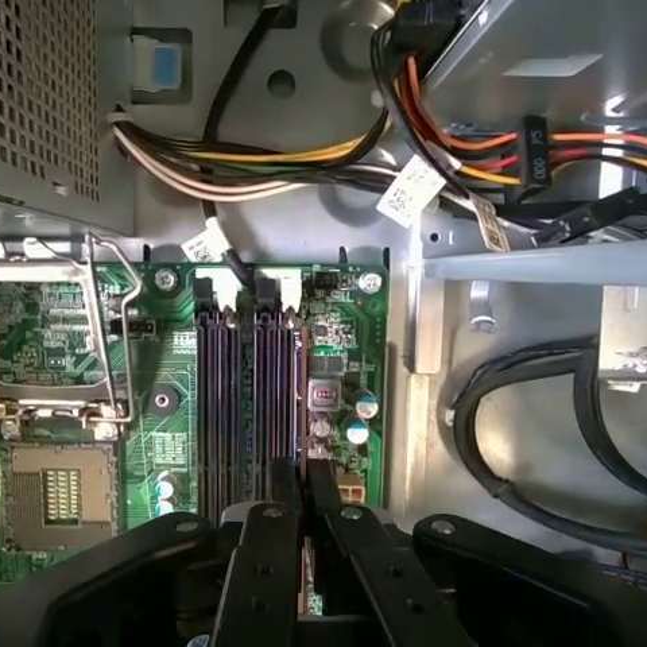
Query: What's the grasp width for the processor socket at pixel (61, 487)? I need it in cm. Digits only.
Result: 4.1
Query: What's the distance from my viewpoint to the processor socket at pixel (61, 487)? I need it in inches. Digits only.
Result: 7.7
